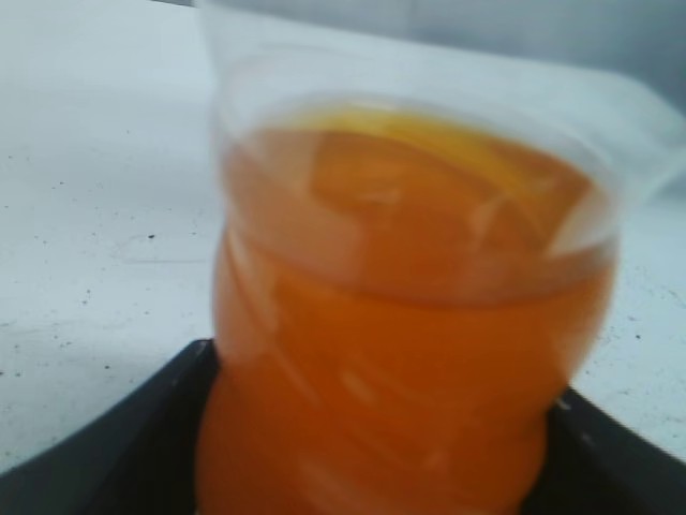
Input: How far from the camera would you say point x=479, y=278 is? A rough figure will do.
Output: 19 cm
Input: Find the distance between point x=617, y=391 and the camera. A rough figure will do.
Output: 16 cm
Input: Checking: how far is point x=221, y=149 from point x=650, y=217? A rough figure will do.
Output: 21 cm
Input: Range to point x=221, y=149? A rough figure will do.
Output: 25 cm
